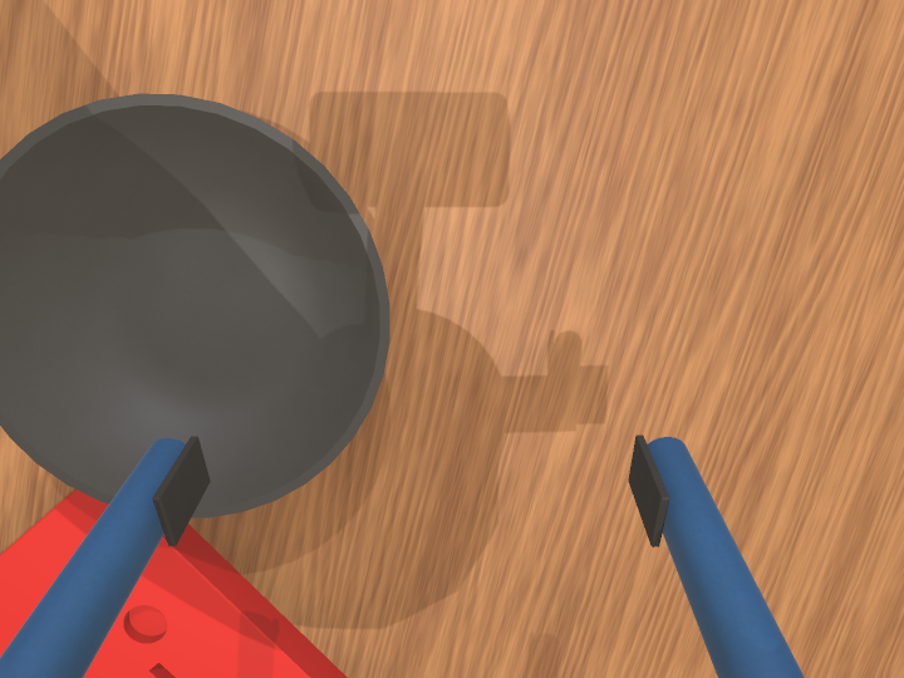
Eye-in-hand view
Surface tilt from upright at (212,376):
90 deg
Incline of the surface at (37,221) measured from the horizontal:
54 deg
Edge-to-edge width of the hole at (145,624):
1.5 cm
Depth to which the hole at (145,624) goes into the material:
0.4 cm
